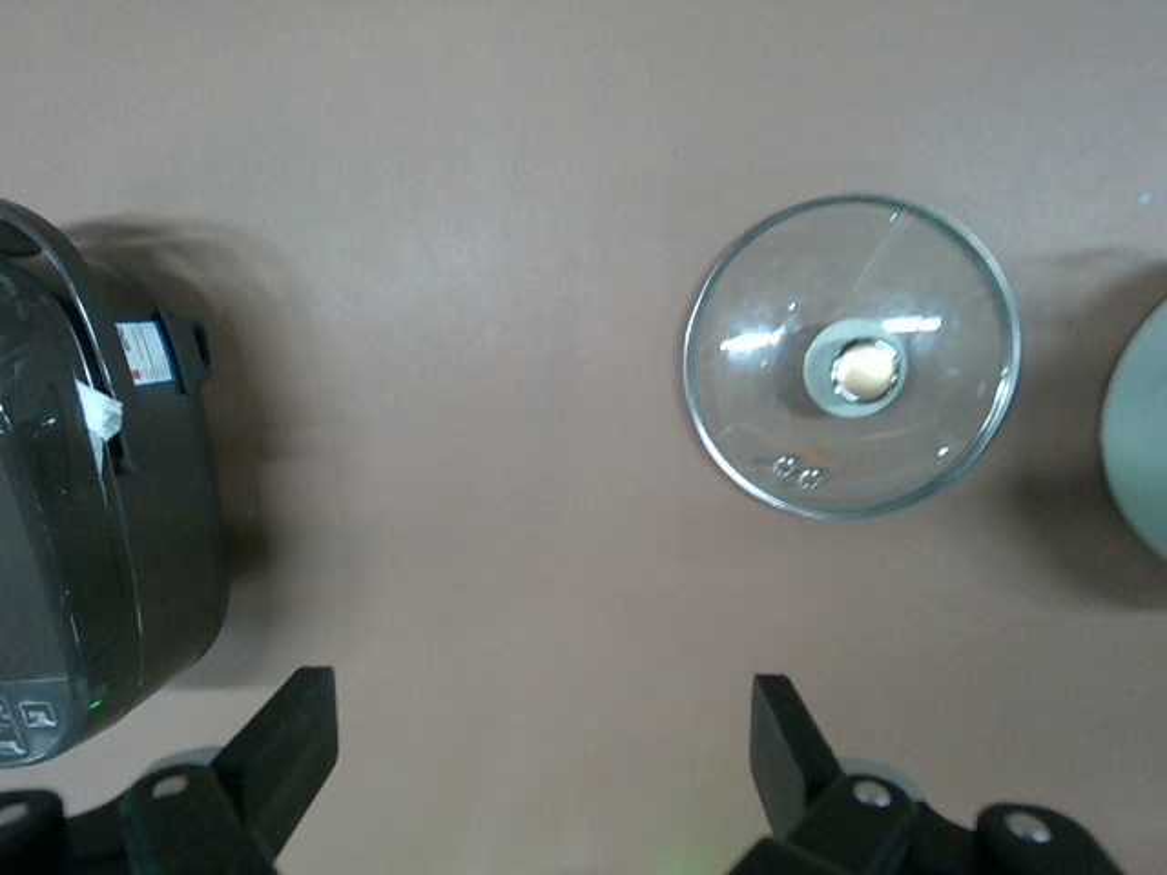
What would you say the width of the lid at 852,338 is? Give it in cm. 24.2 centimetres
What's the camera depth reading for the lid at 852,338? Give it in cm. 48.3 centimetres
